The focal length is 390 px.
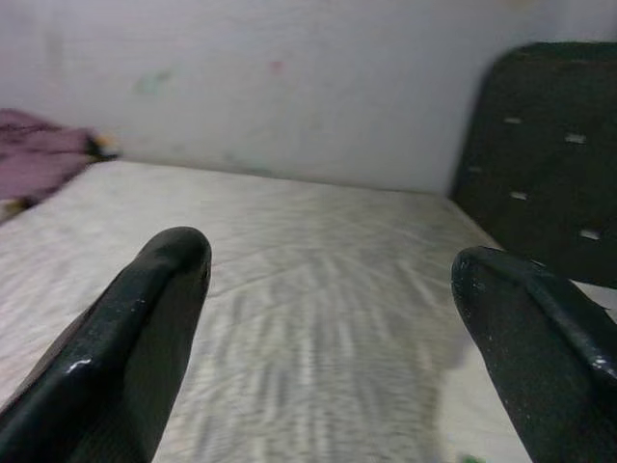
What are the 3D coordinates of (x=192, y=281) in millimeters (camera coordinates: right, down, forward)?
(-26, 11, 87)

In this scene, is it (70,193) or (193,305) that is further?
(70,193)

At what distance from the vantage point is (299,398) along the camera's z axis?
0.57 meters

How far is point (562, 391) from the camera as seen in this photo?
0.06 metres

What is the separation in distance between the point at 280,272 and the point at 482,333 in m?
0.79

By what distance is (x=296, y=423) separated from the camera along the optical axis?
0.53m

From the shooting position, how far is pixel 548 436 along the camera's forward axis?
0.07 m

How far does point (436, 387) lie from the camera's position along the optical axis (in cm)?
62.9

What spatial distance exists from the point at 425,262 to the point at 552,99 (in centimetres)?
51.5

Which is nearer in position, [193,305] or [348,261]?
[193,305]

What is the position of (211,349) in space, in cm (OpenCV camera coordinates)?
(-16.0, 19.3, 63.4)

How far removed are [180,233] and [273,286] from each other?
28.97 inches

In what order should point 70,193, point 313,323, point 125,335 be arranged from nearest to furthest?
point 125,335
point 313,323
point 70,193

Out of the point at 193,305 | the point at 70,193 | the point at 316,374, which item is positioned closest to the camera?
the point at 193,305

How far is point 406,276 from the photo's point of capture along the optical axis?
92.8 centimetres

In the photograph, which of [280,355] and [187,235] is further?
[280,355]

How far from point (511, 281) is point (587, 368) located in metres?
0.02

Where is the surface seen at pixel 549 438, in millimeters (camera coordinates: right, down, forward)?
(41, 36, 67)

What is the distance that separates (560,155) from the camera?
93.1 centimetres

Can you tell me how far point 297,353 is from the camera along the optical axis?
65.3cm

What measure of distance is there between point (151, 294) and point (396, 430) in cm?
56.5

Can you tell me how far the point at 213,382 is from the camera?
0.58 metres

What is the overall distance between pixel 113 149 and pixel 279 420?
123.0cm
